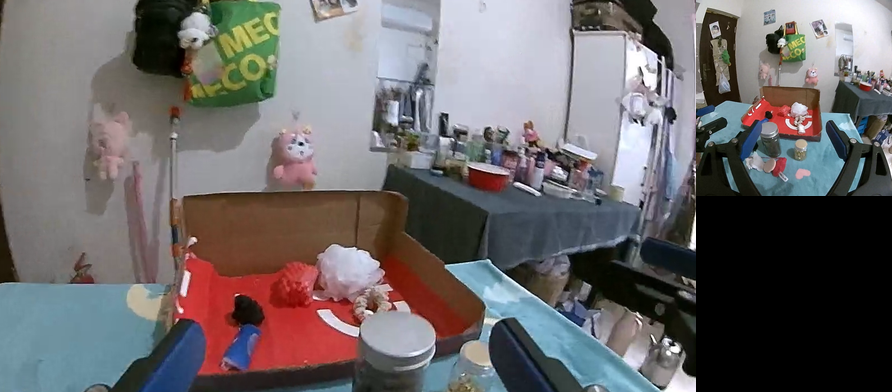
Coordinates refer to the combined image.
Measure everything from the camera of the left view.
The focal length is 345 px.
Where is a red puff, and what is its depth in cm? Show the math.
Location: (295, 286)
Edge pixels: (288, 307), (298, 262)
Size in the image = √((298 - 288)² + (307 - 262)²) = 46 px
True size ≈ 6.5 cm
Depth = focal length × true size / size in the image = 345 × 6.5 / 46 = 48.8 cm
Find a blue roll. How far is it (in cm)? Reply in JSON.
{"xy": [242, 347], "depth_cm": 35.2}
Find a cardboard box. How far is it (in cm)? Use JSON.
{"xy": [424, 260], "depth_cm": 50.8}
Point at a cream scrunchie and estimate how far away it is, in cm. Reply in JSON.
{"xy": [371, 303], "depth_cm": 46.4}
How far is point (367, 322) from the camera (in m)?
0.251
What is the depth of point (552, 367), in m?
0.073
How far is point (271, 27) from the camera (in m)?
1.017
